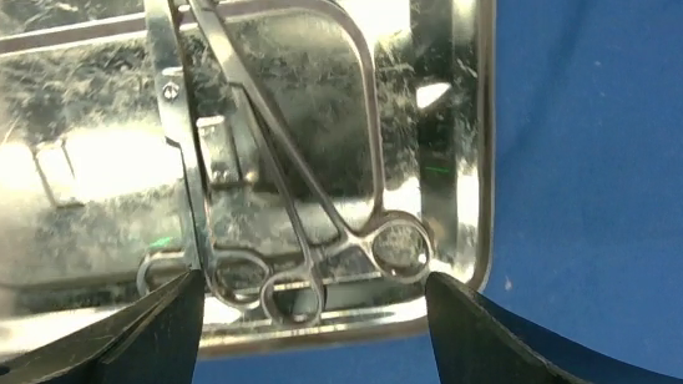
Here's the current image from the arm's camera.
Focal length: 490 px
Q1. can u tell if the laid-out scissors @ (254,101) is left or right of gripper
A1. Left

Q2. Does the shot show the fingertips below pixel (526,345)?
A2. No

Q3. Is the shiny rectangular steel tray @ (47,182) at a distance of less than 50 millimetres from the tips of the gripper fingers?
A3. No

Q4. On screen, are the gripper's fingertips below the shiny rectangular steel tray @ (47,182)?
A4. Yes

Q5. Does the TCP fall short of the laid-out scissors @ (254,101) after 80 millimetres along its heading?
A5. No

